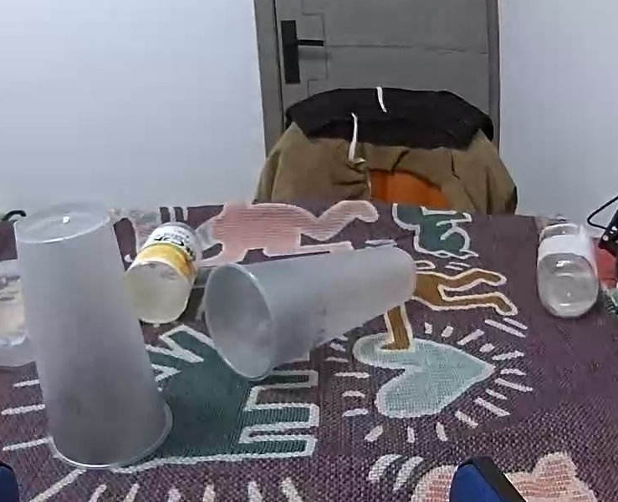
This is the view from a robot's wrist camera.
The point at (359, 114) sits 4.0 ft from the camera.
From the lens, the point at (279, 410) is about 1.1 ft away.
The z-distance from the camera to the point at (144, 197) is 6.4 ft.
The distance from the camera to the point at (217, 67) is 5.9 ft.
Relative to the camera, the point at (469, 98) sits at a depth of 6.0 ft.
